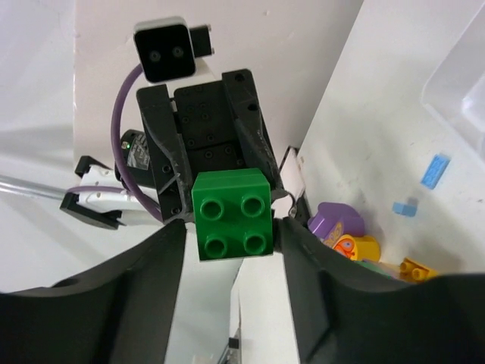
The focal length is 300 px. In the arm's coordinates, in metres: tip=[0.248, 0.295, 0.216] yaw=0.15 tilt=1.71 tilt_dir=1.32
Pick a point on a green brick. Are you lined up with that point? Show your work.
Green brick: pixel (231, 200)
Where the gripper would land, going straight down: (233, 222)
Gap right in the picture ≈ 0.021 m
Gap up in the picture ≈ -0.017 m (measured in the arm's xy plane; from this camera angle, the point appears above the landing spot)
Picture right, in the arm's axes = (cos(yaw), sin(yaw)) = (cos(0.15), sin(0.15)) = (0.989, 0.149)
Picture up, in the arm's axes = (-sin(yaw), cos(yaw)) = (-0.149, 0.989)
Move = gap right * picture right + gap up * picture up = 0.021 * (0.989, 0.149) + (-0.017) * (-0.149, 0.989) = (0.023, -0.014) m
Goal = tip + move = (0.248, 0.295) + (0.023, -0.014) = (0.271, 0.281) m
Length of the move = sqrt(0.023^2 + (-0.014)^2) = 0.027 m
Lined up (within 0.02 m)? 0.027 >= 0.02, so no
